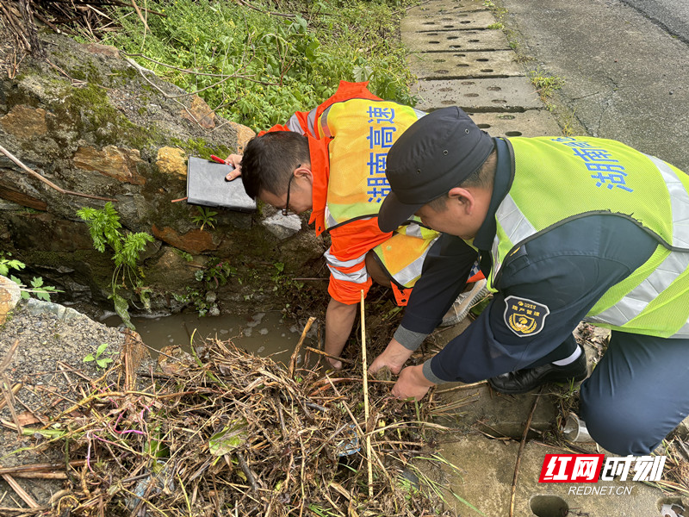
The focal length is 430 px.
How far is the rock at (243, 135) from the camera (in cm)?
283.4
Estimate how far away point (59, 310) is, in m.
1.932
